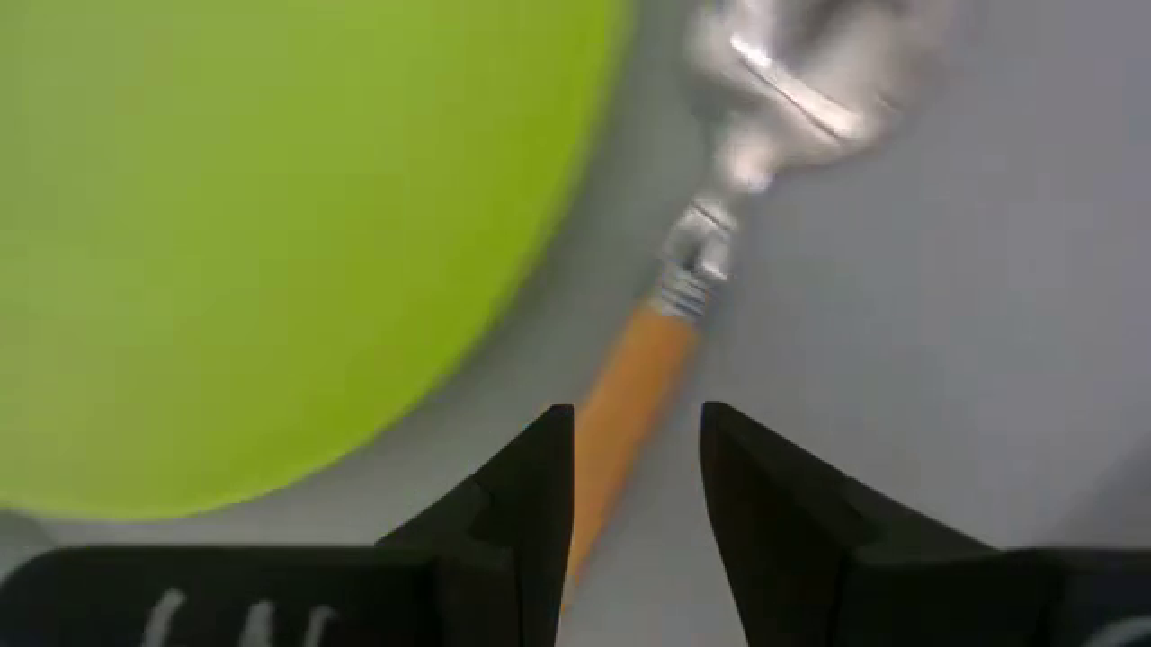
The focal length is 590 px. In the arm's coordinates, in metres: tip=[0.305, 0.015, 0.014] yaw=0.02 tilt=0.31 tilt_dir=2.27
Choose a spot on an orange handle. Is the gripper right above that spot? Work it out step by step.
Orange handle: at (617, 416)
Spot straight below the gripper: (641, 405)
Offset right in the picture ~ -0.005 m
Offset up in the picture ~ -0.002 m
Picture right, in the arm's axes = (cos(yaw), sin(yaw)) = (cos(0.02), sin(0.02)) = (1.000, 0.020)
Picture up, in the arm's axes = (-sin(yaw), cos(yaw)) = (-0.020, 1.000)
Move = offset right * picture right + offset up * picture up = -0.005 * (1.000, 0.020) + (-0.002) * (-0.020, 1.000) = (-0.005, -0.002) m
Goal = tip + move = (0.305, 0.015) + (-0.005, -0.002) = (0.300, 0.013) m
Length of the move = sqrt((-0.005)**2 + (-0.002)**2) = 0.005 m
Lined up (within 0.02 m)? 0.005 < 0.02, so yes
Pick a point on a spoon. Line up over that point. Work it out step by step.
Spoon: at (813, 69)
Spot straight below the gripper: (641, 405)
Offset right in the picture ~ 0.032 m
Offset up in the picture ~ 0.068 m
Picture right, in the arm's axes = (cos(yaw), sin(yaw)) = (cos(0.02), sin(0.02)) = (1.000, 0.020)
Picture up, in the arm's axes = (-sin(yaw), cos(yaw)) = (-0.020, 1.000)
Move = offset right * picture right + offset up * picture up = 0.032 * (1.000, 0.020) + 0.068 * (-0.020, 1.000) = (0.031, 0.069) m
Goal = tip + move = (0.305, 0.015) + (0.031, 0.069) = (0.336, 0.084) m
Length of the move = sqrt(0.031**2 + 0.069**2) = 0.076 m
Lined up already (within 0.02 m)? 0.076 >= 0.02, so no
